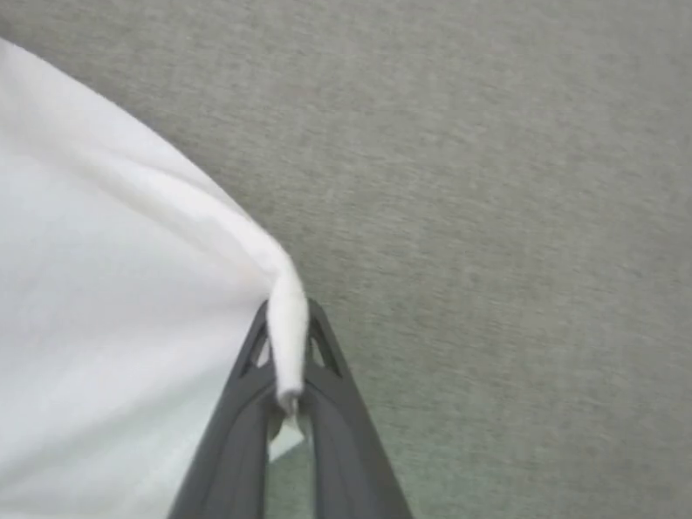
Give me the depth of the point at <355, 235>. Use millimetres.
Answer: Approximately 131 mm
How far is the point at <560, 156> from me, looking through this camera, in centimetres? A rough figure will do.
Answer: Approximately 16 cm
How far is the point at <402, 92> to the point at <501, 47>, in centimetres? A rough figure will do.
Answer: Approximately 5 cm
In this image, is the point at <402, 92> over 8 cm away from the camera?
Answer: Yes
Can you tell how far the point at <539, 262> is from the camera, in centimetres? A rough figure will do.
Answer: Approximately 15 cm
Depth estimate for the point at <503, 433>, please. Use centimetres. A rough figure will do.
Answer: Approximately 14 cm
